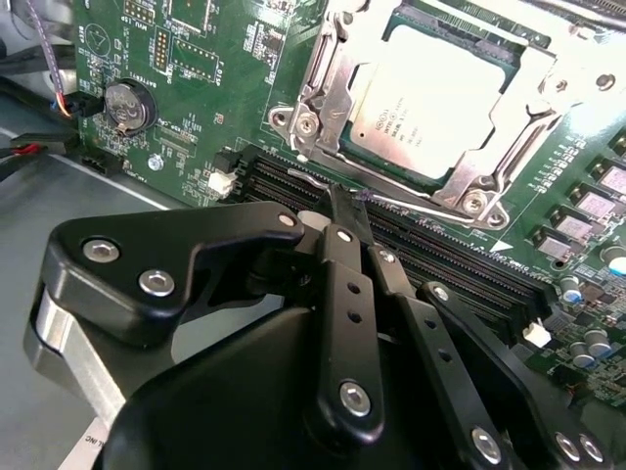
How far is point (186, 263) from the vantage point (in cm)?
8.0

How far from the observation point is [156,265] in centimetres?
7.6

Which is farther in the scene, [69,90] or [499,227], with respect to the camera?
[69,90]

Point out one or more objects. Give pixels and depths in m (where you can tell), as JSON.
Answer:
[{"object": "green motherboard", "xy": [197, 59], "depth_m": 0.152}, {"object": "thin wire locking lever", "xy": [407, 204]}, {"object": "shiny cpu cover", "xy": [533, 117], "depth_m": 0.124}]

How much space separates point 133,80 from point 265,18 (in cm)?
6.8

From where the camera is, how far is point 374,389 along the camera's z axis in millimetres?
67

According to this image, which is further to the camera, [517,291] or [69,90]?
[69,90]

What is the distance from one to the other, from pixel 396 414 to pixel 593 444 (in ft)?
0.15

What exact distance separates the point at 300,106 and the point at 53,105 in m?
0.11

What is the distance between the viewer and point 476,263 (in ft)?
0.53

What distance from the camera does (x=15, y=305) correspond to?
0.13 metres

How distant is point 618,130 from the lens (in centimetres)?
12.3

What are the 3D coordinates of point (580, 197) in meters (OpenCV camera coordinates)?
(0.093, -0.012, 0.133)

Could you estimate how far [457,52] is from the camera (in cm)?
11.8

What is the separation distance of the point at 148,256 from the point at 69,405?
0.236ft

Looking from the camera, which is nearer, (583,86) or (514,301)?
(583,86)

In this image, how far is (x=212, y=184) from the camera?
0.16m

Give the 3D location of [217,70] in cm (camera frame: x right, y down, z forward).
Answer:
(-3.7, -6.4, 15.2)
